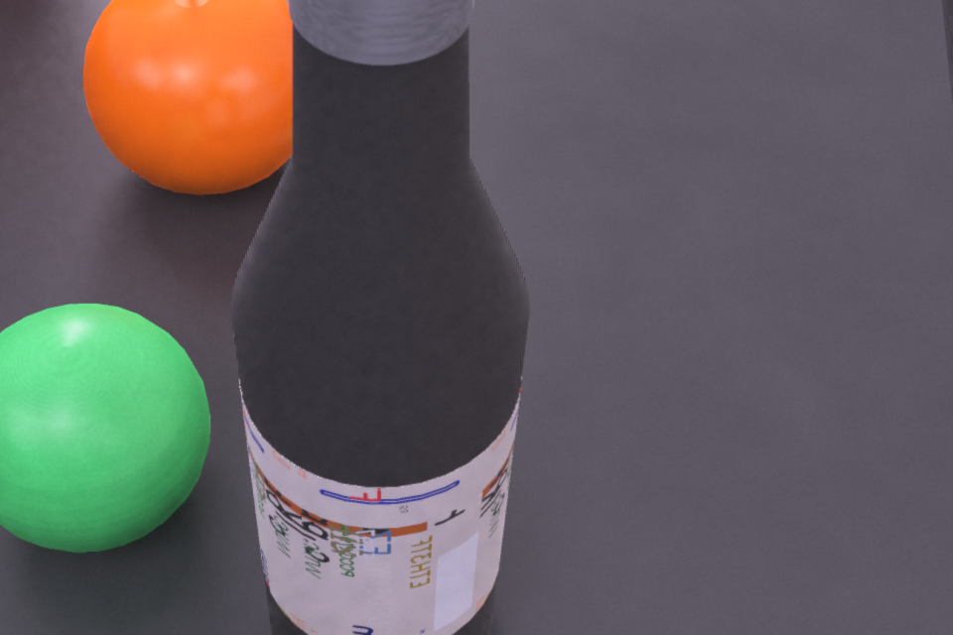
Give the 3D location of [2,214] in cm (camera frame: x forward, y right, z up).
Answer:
(49.5, -15.6, 3.4)

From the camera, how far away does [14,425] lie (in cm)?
37.3

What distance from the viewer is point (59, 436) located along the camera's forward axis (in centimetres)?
37.1

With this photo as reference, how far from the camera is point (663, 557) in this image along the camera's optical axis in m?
0.43

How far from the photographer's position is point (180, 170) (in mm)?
469

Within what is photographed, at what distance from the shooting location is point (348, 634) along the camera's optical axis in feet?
1.16

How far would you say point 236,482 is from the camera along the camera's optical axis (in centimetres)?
43.5

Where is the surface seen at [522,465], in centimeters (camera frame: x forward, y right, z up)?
(44.3, 1.4, -4.4)

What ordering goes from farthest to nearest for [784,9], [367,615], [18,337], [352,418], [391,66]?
[784,9] → [18,337] → [367,615] → [352,418] → [391,66]

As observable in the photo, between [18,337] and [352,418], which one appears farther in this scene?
[18,337]

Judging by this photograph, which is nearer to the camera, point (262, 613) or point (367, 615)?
point (367, 615)

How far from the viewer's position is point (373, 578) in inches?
13.01

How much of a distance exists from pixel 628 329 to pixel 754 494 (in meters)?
0.07

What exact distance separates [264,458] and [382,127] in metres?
0.10

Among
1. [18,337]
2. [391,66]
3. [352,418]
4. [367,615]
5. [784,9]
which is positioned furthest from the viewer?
[784,9]

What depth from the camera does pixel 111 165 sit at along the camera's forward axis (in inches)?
20.12

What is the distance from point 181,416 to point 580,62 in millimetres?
235

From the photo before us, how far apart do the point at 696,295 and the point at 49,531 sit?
8.56 inches

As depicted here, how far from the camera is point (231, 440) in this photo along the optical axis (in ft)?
1.46

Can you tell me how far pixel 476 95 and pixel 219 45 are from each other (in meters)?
0.12

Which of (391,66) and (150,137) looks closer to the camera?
(391,66)

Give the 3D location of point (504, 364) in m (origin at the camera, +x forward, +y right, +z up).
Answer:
(0.292, 0.005, -0.009)

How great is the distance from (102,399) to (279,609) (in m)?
0.07
